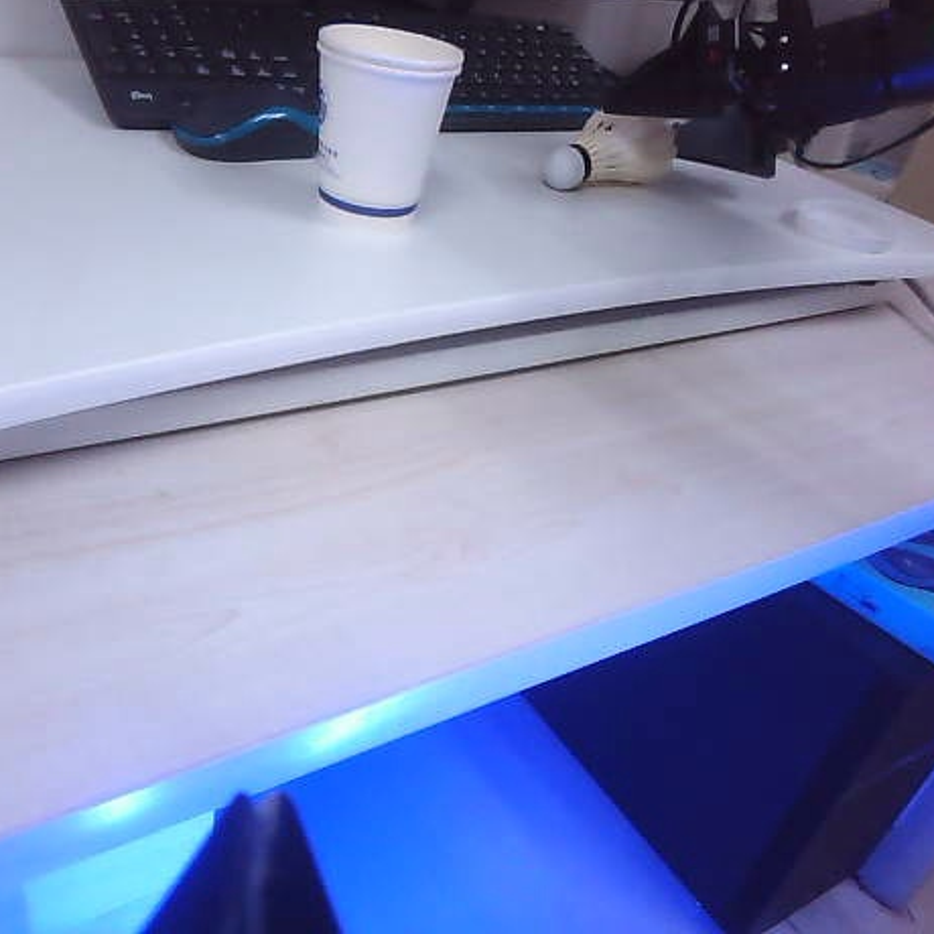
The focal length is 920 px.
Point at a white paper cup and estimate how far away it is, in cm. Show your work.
Pixel: (386, 80)
Edges: (320, 110), (436, 133)
Apparent size = √((436 − 320)² + (133 − 110)²) = 118 px
Real size ≈ 6.1 cm
Distance = focal length × real size ÷ apparent size = 920 × 6.1 ÷ 118 = 47.6 cm
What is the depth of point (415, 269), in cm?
46.3
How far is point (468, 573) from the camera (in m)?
0.368
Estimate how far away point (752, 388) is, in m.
0.546
